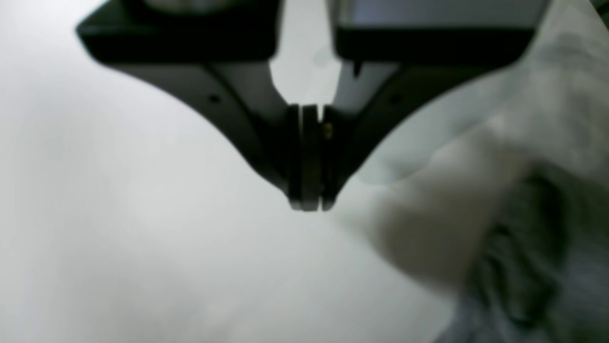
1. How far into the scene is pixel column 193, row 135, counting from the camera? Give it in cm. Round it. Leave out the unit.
21
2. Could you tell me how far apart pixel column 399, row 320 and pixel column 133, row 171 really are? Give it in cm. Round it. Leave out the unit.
24
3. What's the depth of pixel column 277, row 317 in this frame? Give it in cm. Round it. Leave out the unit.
20
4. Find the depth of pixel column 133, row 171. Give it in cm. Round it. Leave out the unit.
21
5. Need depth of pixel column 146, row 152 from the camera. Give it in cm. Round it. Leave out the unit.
21
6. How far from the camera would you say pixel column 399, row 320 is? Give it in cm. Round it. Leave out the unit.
19
